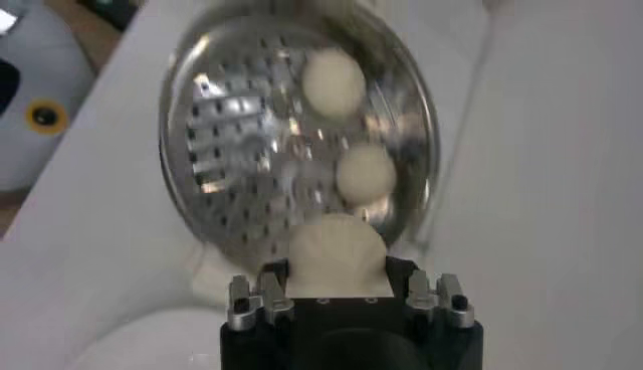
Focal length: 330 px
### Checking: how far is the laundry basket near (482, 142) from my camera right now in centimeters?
I'd need a view that shows the laundry basket, and this one doesn't.

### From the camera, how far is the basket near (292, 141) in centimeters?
From where the picture was taken, the basket near (292, 141) is about 38.7 cm away.

